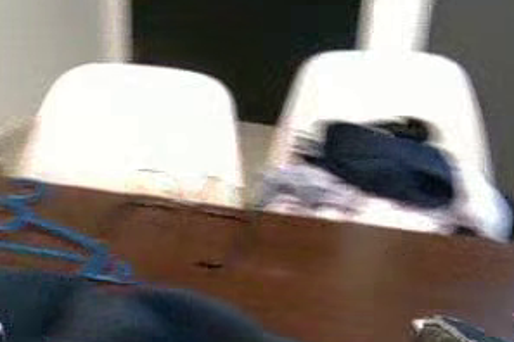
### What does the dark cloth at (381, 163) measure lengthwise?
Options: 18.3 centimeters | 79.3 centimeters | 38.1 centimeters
18.3 centimeters

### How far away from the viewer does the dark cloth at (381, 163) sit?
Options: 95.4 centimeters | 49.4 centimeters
95.4 centimeters

